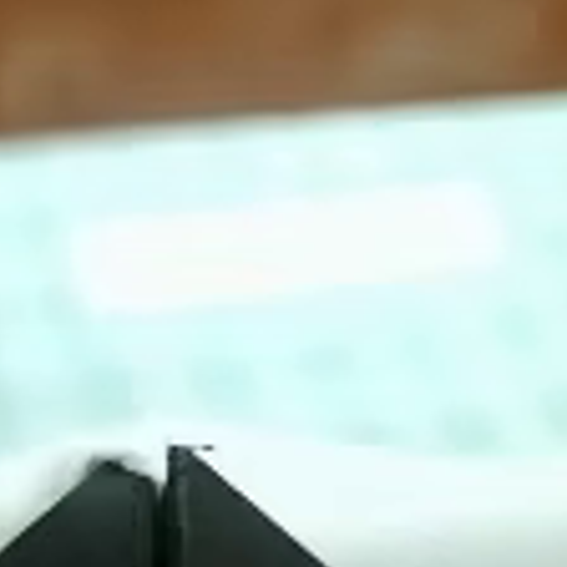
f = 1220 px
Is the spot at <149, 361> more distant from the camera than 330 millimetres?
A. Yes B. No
A
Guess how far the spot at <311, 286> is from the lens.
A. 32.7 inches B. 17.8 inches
A
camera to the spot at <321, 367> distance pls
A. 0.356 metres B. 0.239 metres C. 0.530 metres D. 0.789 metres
D
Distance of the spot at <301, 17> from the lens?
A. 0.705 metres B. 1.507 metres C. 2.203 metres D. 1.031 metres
D
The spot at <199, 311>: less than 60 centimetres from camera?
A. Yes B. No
B
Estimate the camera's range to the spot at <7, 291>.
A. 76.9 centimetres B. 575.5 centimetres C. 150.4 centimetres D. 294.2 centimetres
A
